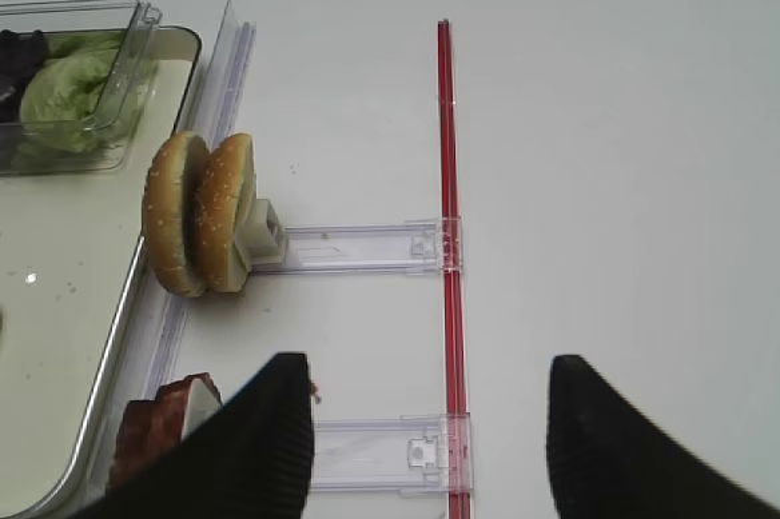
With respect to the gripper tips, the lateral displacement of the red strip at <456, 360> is 0.015m right.
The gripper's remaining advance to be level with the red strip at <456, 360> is 0.212m.
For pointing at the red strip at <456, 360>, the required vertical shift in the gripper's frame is down.
